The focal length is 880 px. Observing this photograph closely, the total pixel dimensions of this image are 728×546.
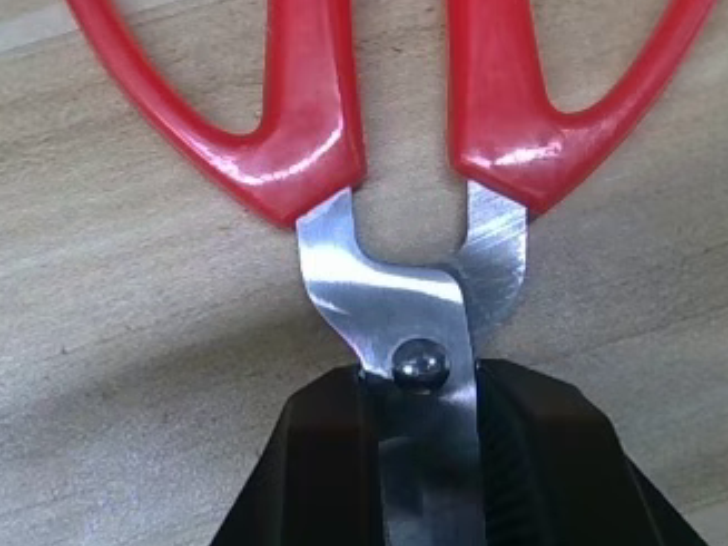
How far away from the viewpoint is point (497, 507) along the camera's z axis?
8.4cm

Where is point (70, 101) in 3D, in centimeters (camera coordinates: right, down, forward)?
(-3.6, -2.1, 10.7)

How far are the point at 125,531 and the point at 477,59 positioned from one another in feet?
0.229

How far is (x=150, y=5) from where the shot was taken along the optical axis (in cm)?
10.8

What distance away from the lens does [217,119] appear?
10.6 centimetres

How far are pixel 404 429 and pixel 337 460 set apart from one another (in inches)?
0.81

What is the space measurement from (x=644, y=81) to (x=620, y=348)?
0.032 meters

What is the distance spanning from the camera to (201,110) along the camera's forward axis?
0.106 metres

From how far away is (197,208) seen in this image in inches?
4.19

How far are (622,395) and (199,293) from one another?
52 millimetres

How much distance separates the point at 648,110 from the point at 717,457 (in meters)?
0.043

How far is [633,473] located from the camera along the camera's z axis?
74 millimetres

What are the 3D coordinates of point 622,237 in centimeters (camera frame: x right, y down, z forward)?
(3.1, -0.4, 10.7)

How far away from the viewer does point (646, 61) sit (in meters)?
0.105

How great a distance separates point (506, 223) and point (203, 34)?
0.043 meters

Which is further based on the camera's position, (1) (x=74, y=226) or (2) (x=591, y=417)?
(1) (x=74, y=226)

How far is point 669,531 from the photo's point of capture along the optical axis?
0.232 ft

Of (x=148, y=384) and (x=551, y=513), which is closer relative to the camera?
(x=551, y=513)

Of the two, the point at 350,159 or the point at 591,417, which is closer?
the point at 591,417

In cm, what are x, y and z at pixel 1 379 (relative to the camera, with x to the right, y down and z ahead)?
(-4.4, 1.3, 10.5)

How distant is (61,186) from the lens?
0.106 m
